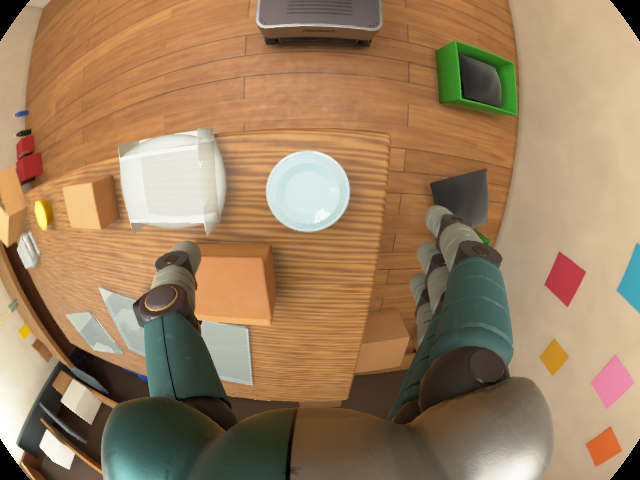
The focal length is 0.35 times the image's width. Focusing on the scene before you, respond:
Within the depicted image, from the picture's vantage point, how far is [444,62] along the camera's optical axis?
81.8 centimetres

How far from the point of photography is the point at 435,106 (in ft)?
3.337

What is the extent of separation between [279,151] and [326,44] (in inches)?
34.82

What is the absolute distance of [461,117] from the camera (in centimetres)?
103.6

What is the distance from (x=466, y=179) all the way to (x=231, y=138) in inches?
48.61

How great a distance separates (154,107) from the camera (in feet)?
3.067

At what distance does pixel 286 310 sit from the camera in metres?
0.631

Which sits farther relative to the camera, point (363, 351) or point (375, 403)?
point (375, 403)

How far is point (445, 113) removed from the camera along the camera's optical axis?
3.386 feet

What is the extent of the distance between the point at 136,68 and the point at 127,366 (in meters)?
1.834

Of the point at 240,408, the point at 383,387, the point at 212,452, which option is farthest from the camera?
the point at 383,387

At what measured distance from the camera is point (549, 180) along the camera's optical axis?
84.8 cm

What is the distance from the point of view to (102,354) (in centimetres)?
83.6

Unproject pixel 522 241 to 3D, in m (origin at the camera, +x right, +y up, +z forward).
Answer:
(1.402, -0.010, 1.131)

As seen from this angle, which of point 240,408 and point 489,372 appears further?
point 240,408

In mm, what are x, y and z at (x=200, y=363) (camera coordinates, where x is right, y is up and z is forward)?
(-55, -56, 83)

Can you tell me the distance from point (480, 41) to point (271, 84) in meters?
1.373

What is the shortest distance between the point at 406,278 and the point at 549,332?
1.119 m

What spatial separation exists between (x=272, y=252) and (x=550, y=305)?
5.252ft

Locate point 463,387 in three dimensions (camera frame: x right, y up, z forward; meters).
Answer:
(0.037, -0.038, 0.042)

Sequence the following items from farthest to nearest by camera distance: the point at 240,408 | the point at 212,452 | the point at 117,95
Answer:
the point at 240,408 > the point at 117,95 > the point at 212,452

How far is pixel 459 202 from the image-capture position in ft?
3.583
